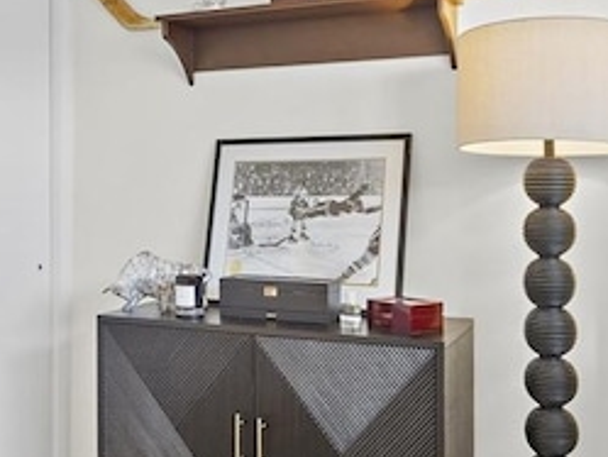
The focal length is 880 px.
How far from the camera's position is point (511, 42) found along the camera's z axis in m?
2.26

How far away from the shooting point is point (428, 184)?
9.45 feet

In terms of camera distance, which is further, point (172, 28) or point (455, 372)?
point (172, 28)

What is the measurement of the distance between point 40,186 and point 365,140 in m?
1.27

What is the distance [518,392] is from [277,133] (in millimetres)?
1147

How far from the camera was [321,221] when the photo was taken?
2.95 m

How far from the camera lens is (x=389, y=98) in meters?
2.93

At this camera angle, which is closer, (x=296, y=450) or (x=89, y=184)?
(x=296, y=450)

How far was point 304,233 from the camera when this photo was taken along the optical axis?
9.75 feet

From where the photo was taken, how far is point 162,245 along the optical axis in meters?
3.25

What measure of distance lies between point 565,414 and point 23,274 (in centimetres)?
192

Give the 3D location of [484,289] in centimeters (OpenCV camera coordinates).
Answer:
(55, 19, 283)

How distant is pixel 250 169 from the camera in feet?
10.1

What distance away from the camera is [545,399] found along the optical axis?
2.44 m

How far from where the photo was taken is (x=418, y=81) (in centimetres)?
289

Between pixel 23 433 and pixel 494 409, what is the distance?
1.70 meters

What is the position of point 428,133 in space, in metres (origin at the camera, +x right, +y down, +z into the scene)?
(0.39, -0.31, 2.89)

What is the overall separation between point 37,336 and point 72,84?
0.99m

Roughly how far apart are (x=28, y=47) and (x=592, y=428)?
2317 millimetres

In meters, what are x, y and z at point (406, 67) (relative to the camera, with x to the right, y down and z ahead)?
(0.32, -0.52, 2.91)
